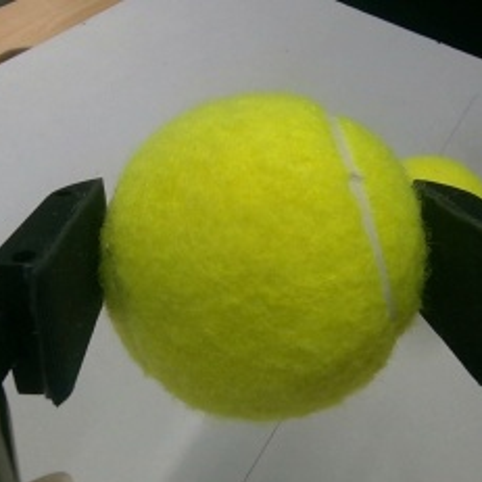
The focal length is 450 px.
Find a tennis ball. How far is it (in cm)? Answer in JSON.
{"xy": [266, 253], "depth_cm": 6.0}
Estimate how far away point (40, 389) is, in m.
0.078
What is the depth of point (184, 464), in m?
0.184
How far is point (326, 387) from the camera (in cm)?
6.9
